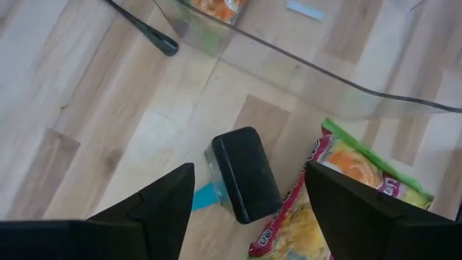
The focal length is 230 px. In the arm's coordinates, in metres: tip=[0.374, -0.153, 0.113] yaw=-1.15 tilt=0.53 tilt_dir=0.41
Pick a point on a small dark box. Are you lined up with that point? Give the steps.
Small dark box: pixel (245, 173)
Going straight down, the gripper lands at: (248, 173)
Offset right in the picture: about -0.002 m
Offset up in the picture: about 0.000 m
Picture right, in the arm's axes = (cos(yaw), sin(yaw)) = (cos(-1.15), sin(-1.15)) = (0.408, -0.913)
Picture up, in the arm's axes = (-sin(yaw), cos(yaw)) = (0.913, 0.408)
Move = offset right * picture right + offset up * picture up = -0.002 * (0.408, -0.913) + 0.000 * (0.913, 0.408) = (-0.001, 0.002) m
Goal = tip + move = (0.374, -0.153) + (-0.001, 0.002) = (0.373, -0.151) m
Distance to move = sqrt((-0.001)^2 + 0.002^2) = 0.002 m
Lined up (within 0.02 m)? 0.002 < 0.02, so yes
